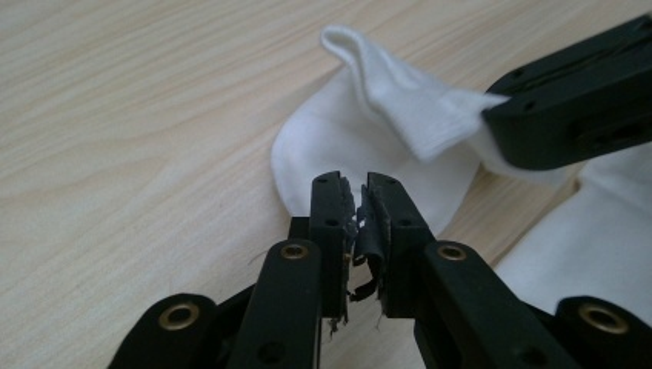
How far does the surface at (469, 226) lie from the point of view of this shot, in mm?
138
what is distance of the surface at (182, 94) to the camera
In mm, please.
158
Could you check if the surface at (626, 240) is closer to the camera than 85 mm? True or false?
False
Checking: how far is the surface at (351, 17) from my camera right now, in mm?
199
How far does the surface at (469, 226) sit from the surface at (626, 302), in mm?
63
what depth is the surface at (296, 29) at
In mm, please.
188
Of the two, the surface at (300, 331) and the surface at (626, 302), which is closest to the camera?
surface at (300, 331)
